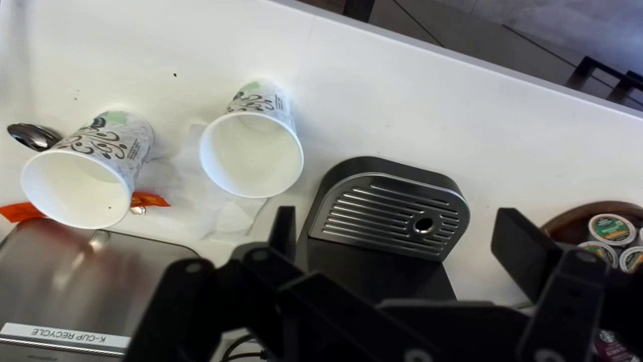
In this photo, the way the drip tray @ 387,211 must go, left or right, to reach the paper cups is left.
The answer for where the paper cups is vertically in the image relative to the drip tray @ 387,211 is up.
